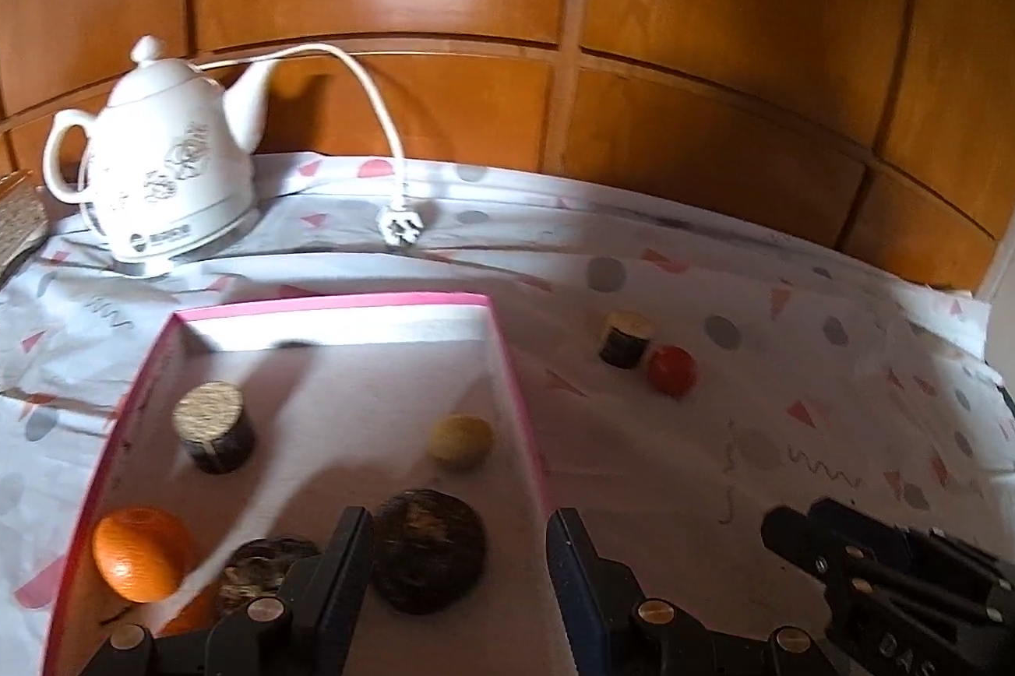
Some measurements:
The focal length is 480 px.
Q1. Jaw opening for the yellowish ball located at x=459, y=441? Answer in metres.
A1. Around 0.026 m, I'd say.

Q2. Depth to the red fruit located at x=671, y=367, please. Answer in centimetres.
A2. Maybe 26.2 cm.

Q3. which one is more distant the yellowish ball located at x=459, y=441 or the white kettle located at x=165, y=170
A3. The white kettle is the farther one.

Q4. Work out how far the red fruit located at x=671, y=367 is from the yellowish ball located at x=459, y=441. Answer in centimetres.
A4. roughly 14.3 cm

